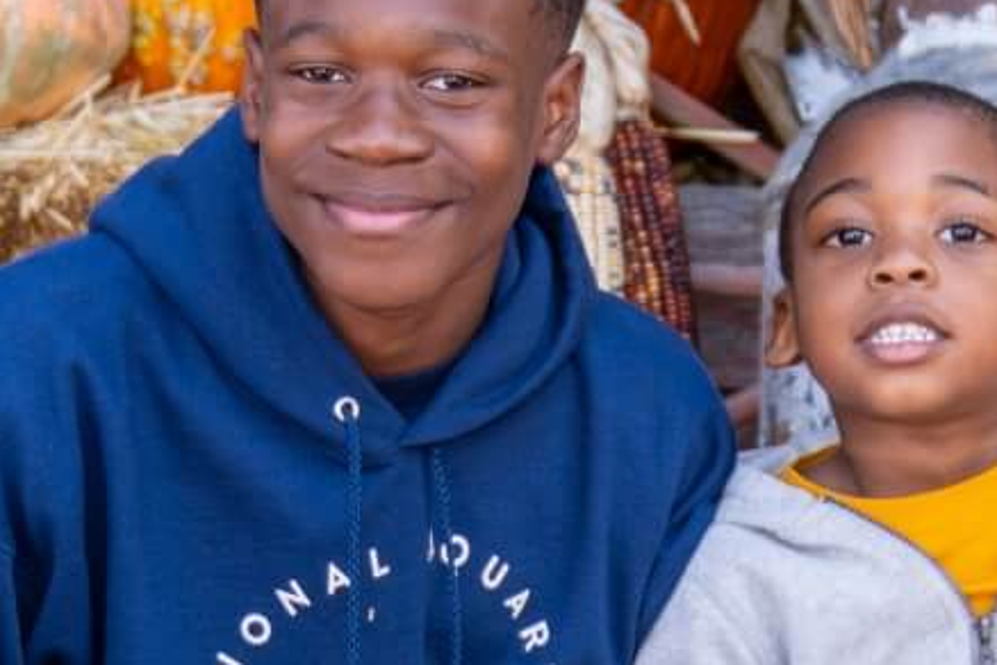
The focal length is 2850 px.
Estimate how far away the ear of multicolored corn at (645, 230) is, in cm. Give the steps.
Endpoints: (640, 116), (664, 324)
True span ≈ 26.7 cm
Span in pixels = sqrt((664 - 640)^2 + (324 - 116)^2) = 209 px
Depth = focal length * true span / span in pixels = 2850 * 26.7 / 209 = 364.1 cm
